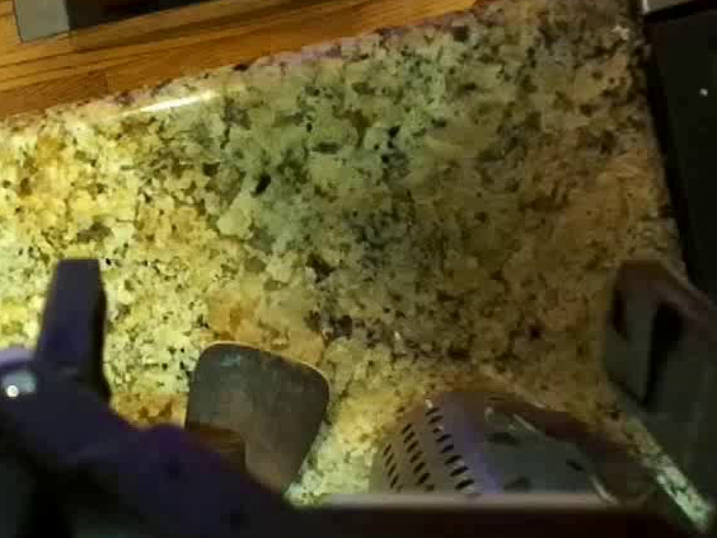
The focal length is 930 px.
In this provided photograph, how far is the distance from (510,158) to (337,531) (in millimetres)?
440

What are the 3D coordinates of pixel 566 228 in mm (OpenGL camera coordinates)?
(105, 22, -515)

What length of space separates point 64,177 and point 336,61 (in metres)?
0.160

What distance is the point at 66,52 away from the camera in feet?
4.416

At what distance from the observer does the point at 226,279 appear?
0.506 metres

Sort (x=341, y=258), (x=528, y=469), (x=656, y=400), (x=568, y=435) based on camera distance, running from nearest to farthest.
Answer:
1. (x=656, y=400)
2. (x=528, y=469)
3. (x=568, y=435)
4. (x=341, y=258)

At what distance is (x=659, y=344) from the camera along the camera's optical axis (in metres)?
0.157

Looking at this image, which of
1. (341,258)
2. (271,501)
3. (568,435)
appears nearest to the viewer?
(271,501)

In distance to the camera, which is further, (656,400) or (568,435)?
(568,435)

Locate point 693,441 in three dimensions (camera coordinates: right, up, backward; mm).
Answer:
(47, -25, -148)

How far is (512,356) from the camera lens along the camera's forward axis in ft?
1.712

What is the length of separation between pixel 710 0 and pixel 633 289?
15.61 inches

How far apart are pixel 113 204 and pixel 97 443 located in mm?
418

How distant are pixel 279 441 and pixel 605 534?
413 millimetres

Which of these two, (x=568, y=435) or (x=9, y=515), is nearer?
(x=9, y=515)

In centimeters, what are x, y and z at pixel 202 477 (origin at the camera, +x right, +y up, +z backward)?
(-1.5, -2.0, -9.1)

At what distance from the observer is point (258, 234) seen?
504mm

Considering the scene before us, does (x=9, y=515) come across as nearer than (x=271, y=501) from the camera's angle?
No

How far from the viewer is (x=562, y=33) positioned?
50.3 cm

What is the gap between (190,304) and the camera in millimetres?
506

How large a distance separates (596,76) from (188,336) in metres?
0.253

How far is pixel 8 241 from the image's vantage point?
494 mm

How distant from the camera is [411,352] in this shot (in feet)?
1.699
